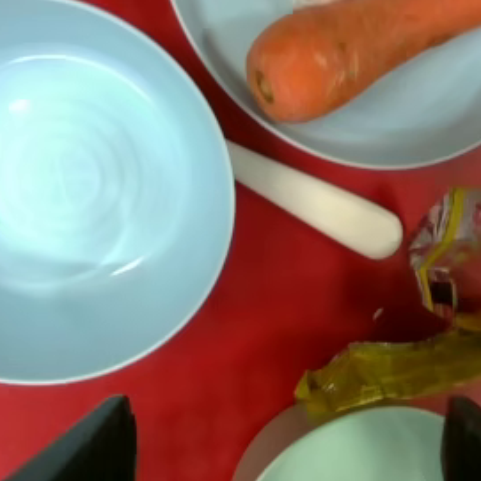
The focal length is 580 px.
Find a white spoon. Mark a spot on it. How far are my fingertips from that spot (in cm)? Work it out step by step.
Where the fingertips would meet: pixel (288, 425), depth ≈ 9.5 cm
White spoon: pixel (320, 203), depth ≈ 24.2 cm
Ahead = object depth - fingertip depth = 24.2 - 9.5 = 14.7 cm
Right of the fingertips ≈ 1.2 cm
Down from the fingertips ≈ -4.1 cm
Total distance = sqrt(ahead^2 + right^2 + down^2) = sqrt(14.7^2 + 1.2^2 + (-4.1)^2) = 15.3 cm
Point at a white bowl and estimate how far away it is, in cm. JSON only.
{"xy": [18, 187], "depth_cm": 21.0}
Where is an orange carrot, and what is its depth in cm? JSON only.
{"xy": [391, 32], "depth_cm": 21.5}
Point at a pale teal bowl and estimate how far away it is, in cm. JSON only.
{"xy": [346, 473], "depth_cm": 27.1}
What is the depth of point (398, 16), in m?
0.217
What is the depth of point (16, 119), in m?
0.205
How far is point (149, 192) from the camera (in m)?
0.217
